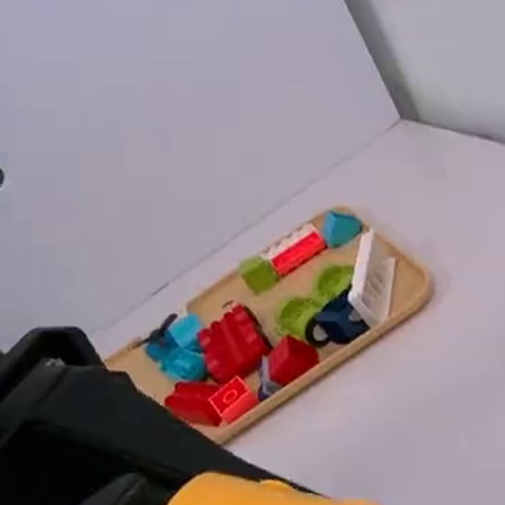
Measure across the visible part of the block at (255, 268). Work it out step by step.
True size ~ 4.0 cm
Edge pixels: (250, 257), (266, 289)
Size in the image = sqrt((266 - 250)**2 + (289 - 257)**2) = 36 px
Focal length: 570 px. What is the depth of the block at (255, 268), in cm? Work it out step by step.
Distance = focal length * true size / size in the image = 570 * 4.0 / 36 = 63.3 cm
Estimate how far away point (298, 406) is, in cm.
45.9
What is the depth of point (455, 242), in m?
0.528
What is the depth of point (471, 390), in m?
0.382
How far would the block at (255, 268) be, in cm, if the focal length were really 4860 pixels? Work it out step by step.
Distance = focal length * true size / size in the image = 4860 * 4.0 / 36 = 540.0 cm
